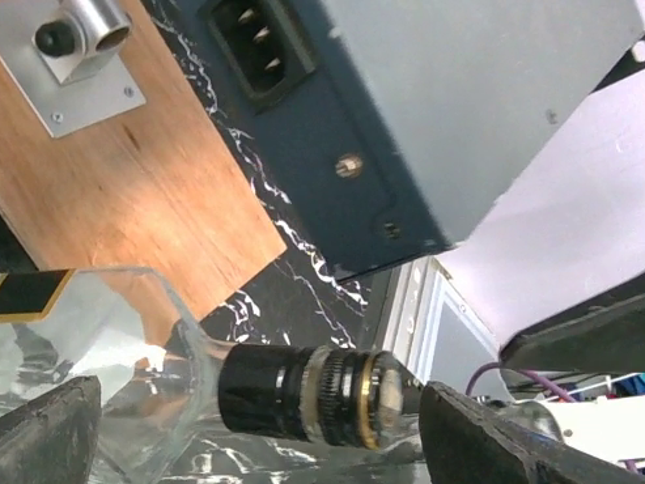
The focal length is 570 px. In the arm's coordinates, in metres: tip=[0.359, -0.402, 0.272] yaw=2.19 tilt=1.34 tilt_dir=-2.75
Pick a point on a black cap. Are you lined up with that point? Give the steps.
Black cap: at (309, 393)
Going straight down, the gripper lands at: (172, 409)
Offset right in the picture ≈ 0.018 m
Offset up in the picture ≈ 0.001 m
Picture right, in the arm's axes = (cos(yaw), sin(yaw)) = (cos(2.19), sin(2.19)) = (-0.580, 0.814)
Picture up, in the arm's axes = (-sin(yaw), cos(yaw)) = (-0.814, -0.580)
Move = offset right × picture right + offset up × picture up = 0.018 × (-0.580, 0.814) + 0.001 × (-0.814, -0.580) = (-0.011, 0.014) m
Goal = tip + move = (0.359, -0.402) + (-0.011, 0.014) = (0.348, -0.388) m
Length of the move = √((-0.011)² + 0.014²) = 0.018 m
Lined up (within 0.02 m)? 0.018 < 0.02, so yes
